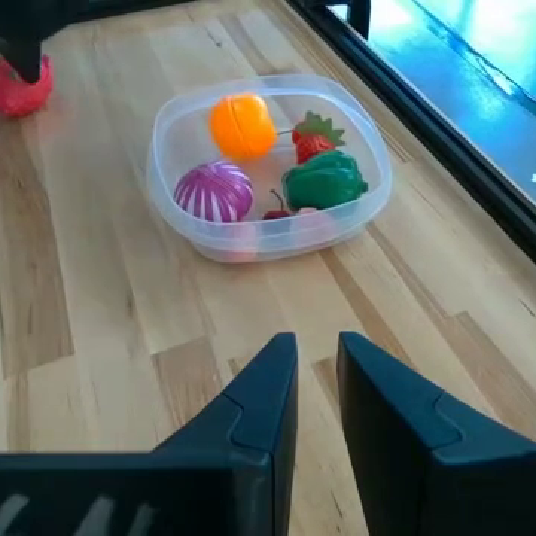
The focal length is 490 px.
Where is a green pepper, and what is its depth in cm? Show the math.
Position in the image: (325, 185)
Edge pixels: (285, 194), (358, 169)
Size in the image = √((358 - 285)² + (194 - 169)²) = 77 px
Physical size ≈ 5.6 cm
Distance from the camera = focal length × physical size / size in the image = 490 × 5.6 / 77 = 35.6 cm
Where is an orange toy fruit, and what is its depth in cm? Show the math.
Position in the image: (240, 119)
Edge pixels: (231, 95), (252, 159)
Size in the image = √((252 - 231)² + (159 - 95)²) = 67 px
Physical size ≈ 5.0 cm
Distance from the camera = focal length × physical size / size in the image = 490 × 5.0 / 67 = 36.6 cm
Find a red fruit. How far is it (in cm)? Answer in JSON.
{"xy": [21, 97], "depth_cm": 43.7}
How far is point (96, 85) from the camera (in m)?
0.490
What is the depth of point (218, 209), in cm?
34.2
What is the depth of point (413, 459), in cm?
6.3
